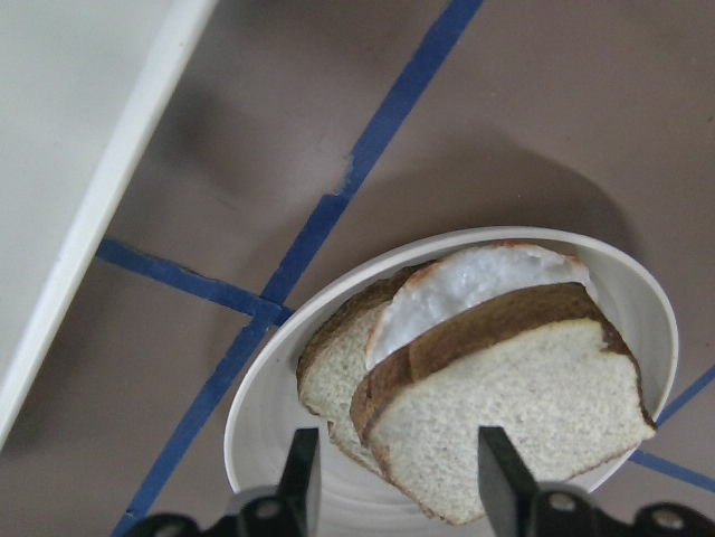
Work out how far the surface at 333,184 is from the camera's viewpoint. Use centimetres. 18.2
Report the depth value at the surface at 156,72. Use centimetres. 14.8
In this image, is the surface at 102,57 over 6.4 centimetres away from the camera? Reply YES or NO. YES.
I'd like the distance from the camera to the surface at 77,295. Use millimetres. 188
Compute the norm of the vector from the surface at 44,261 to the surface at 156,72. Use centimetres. 7.8
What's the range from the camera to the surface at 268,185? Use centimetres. 17.8
